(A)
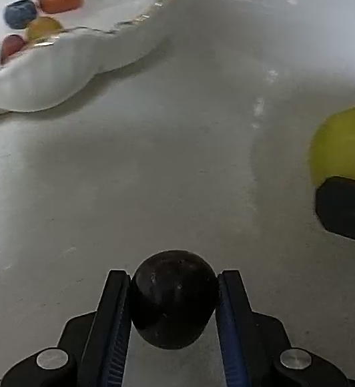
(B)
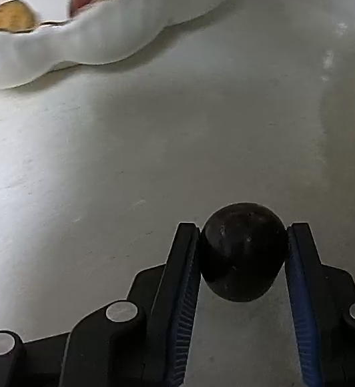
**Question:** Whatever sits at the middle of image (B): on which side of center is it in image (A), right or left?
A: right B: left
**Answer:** B: left

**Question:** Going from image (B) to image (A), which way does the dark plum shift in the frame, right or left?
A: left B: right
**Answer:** A: left

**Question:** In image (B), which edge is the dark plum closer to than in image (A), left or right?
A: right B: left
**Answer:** A: right

